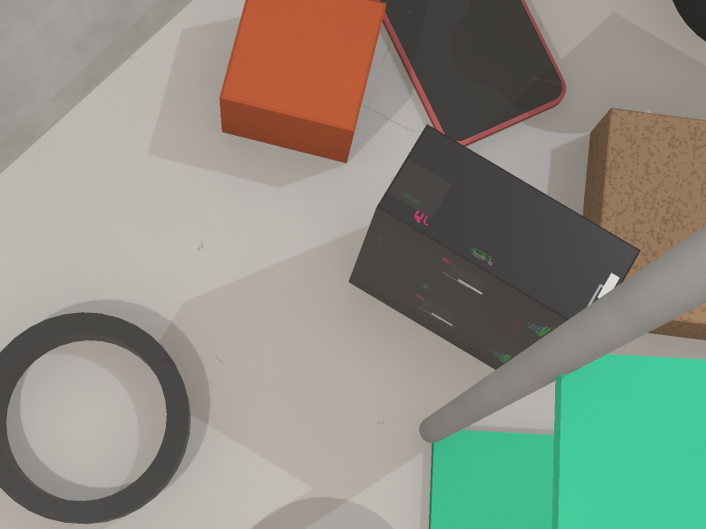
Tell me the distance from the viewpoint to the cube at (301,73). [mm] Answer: around 699 millimetres
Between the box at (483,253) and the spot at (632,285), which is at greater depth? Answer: the box at (483,253)
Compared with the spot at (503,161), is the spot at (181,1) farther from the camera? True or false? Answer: true
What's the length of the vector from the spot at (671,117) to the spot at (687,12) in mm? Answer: around 78 millimetres
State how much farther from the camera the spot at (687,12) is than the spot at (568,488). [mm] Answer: around 350 millimetres
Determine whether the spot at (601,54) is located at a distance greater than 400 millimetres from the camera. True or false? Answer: true
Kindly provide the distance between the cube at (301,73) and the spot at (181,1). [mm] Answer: around 961 millimetres
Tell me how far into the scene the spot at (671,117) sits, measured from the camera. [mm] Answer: around 723 millimetres
